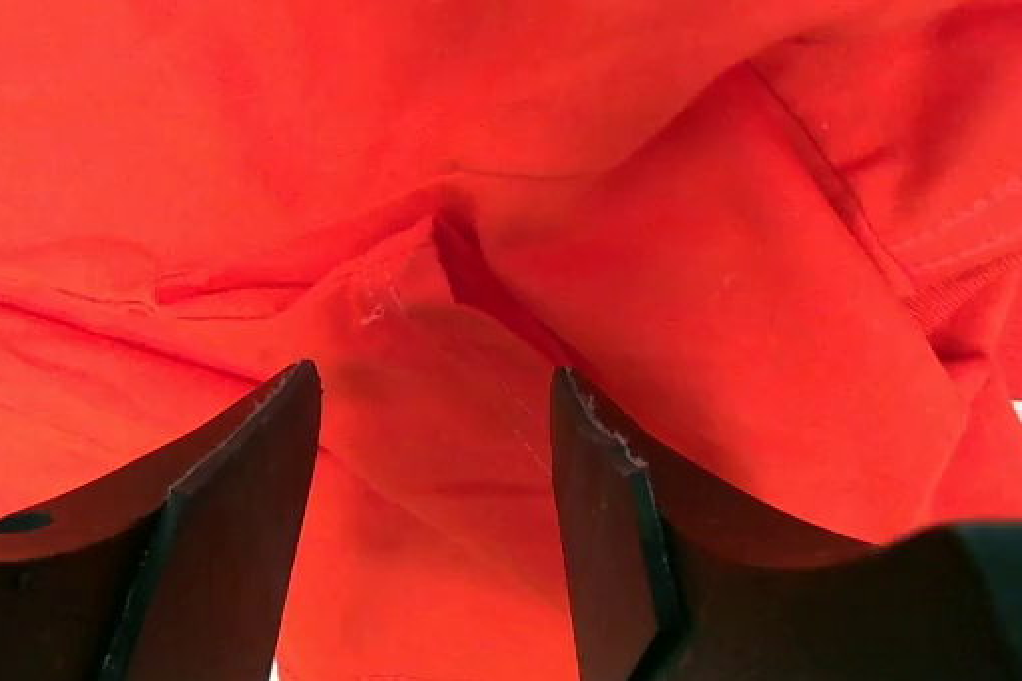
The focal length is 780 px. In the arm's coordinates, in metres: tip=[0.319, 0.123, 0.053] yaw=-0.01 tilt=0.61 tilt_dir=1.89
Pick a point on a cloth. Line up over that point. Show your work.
Cloth: pixel (728, 142)
Where the gripper would land: (453, 352)
Error right in the image ≈ 0.052 m
Error up in the image ≈ 0.046 m
Image right, in the arm's axes = (cos(yaw), sin(yaw)) = (cos(-0.01), sin(-0.01)) = (1.000, -0.010)
Image up, in the arm's axes = (-sin(yaw), cos(yaw)) = (0.010, 1.000)
Move = error right × image right + error up × image up = 0.052 × (1.000, -0.010) + 0.046 × (0.010, 1.000) = (0.052, 0.045) m
Goal = tip + move = (0.319, 0.123) + (0.052, 0.045) = (0.371, 0.168) m
Distance to move = √(0.052² + 0.045²) = 0.069 m
Already lined up (within 0.02 m)? 0.069 ≥ 0.02, so no
